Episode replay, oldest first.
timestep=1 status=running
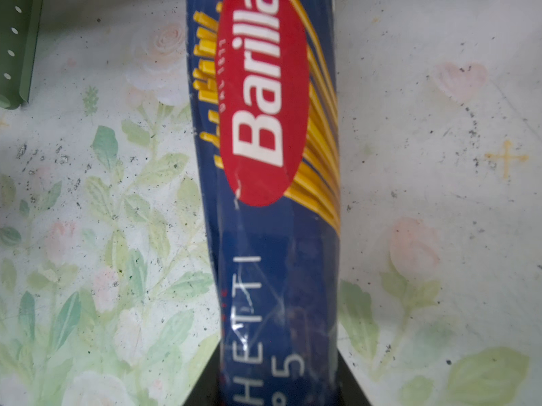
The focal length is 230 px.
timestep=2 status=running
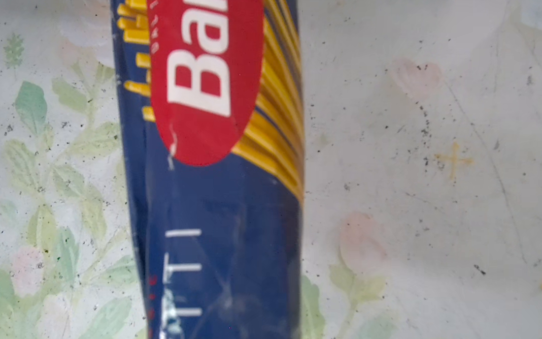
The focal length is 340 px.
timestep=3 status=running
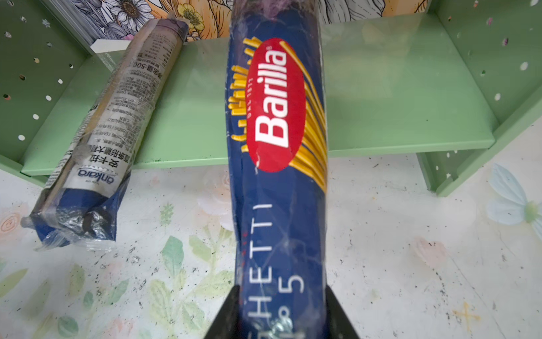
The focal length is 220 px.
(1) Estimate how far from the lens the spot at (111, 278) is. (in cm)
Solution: 31.8 cm
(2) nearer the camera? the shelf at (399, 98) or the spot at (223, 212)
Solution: the shelf at (399, 98)
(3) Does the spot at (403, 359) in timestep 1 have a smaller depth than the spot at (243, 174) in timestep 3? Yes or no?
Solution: no
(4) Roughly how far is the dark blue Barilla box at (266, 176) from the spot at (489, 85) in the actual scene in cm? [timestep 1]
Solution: 21.6 cm
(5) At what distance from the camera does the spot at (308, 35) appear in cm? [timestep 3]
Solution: 10.8 cm
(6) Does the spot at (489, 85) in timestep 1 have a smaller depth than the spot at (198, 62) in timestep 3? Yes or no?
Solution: yes
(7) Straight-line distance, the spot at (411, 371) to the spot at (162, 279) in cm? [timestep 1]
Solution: 20.9 cm
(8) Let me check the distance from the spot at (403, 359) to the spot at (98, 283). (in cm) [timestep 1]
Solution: 27.4 cm
